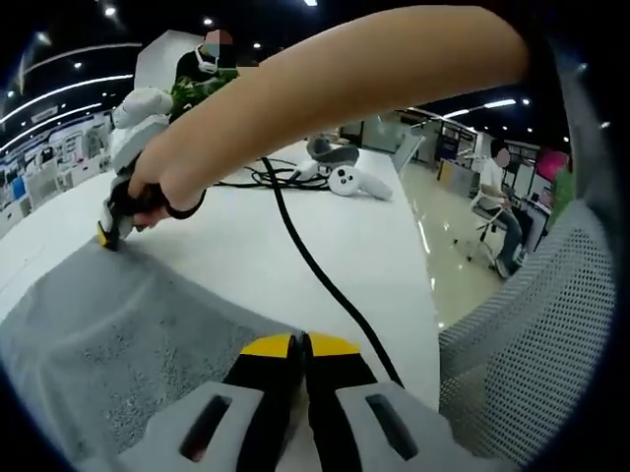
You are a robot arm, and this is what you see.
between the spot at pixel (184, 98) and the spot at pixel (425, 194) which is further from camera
The spot at pixel (425, 194), by depth.
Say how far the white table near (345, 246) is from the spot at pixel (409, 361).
It's about 6in.
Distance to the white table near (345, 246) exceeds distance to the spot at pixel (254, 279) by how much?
Looks like 3in.
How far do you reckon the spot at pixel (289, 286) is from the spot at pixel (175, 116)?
Roughly 20in in a straight line.
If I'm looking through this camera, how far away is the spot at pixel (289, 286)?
7in from the camera.
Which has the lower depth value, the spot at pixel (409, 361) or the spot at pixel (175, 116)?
The spot at pixel (409, 361), by the look of it.
